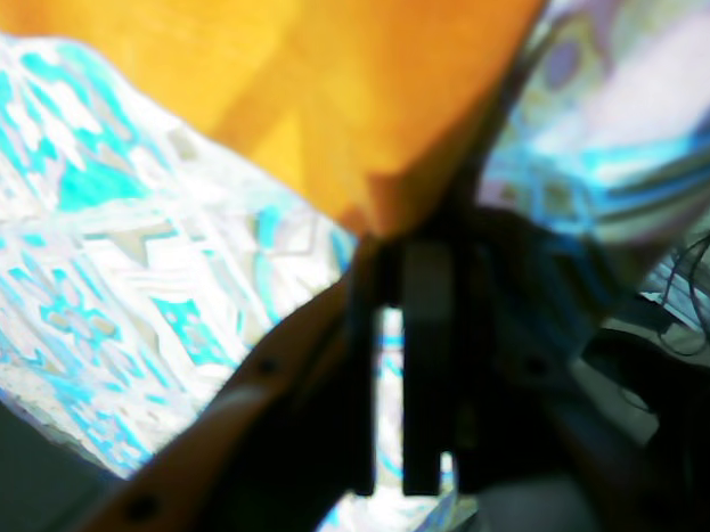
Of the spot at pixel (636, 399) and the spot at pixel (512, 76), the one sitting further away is the spot at pixel (636, 399).
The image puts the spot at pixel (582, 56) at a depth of 77 mm.
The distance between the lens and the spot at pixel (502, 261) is 96 mm.
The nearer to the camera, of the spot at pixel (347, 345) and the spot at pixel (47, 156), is the spot at pixel (347, 345).
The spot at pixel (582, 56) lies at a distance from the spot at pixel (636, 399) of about 1054 mm.
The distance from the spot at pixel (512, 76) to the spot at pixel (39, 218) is 198 mm.
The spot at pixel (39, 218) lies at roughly 231 mm from the camera.
